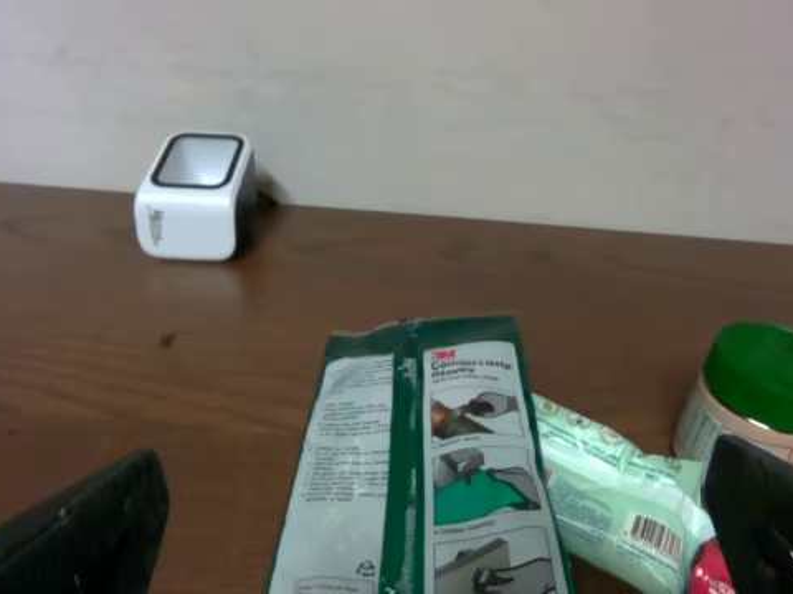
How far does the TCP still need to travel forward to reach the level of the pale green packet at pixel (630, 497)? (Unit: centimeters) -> 13.0
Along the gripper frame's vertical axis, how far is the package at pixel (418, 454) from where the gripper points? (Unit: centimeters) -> down by 12.4
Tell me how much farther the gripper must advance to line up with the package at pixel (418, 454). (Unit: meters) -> 0.151
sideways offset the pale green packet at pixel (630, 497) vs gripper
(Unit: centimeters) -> right by 10.1
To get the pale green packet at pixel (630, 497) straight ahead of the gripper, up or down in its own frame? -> down
